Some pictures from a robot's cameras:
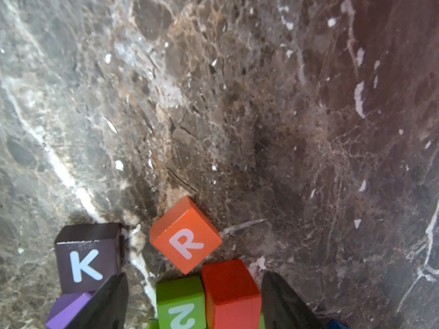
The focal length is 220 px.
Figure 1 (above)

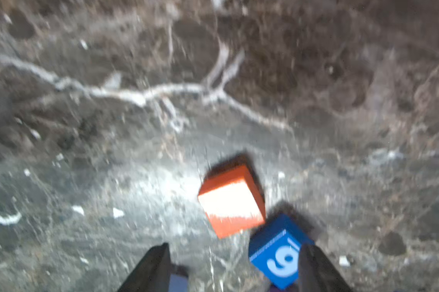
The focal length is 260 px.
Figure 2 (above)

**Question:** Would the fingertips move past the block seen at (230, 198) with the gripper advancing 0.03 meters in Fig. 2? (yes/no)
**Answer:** No

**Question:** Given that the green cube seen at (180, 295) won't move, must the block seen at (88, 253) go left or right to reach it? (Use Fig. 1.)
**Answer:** Right

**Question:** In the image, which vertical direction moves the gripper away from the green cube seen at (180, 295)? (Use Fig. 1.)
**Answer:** Up

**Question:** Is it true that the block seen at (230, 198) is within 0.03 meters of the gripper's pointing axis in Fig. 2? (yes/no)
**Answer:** Yes

